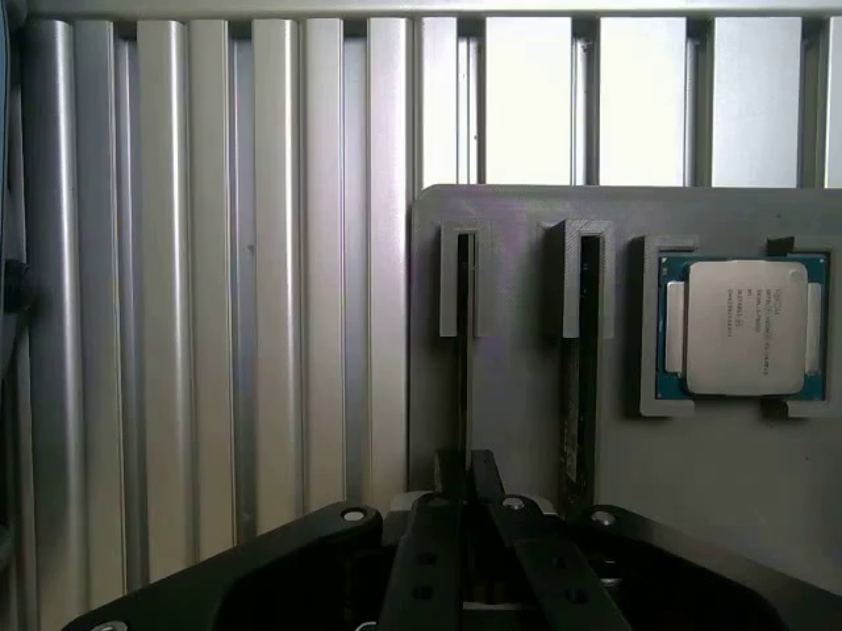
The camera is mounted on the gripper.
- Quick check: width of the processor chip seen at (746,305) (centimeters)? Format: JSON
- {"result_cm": 3.8}
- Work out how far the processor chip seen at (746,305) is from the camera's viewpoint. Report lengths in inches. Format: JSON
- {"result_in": 6.3}
